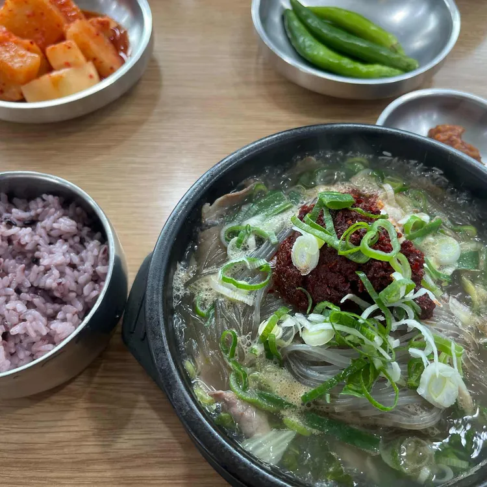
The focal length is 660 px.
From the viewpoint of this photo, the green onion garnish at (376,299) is 9.9 in away.
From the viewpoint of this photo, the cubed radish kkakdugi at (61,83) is 14.0 in away.
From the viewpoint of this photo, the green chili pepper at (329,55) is 14.8 in away.
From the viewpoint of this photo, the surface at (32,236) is 11.7 in away.
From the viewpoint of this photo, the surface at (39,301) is 11.3 in away.
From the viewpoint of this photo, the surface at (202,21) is 16.1 in away.
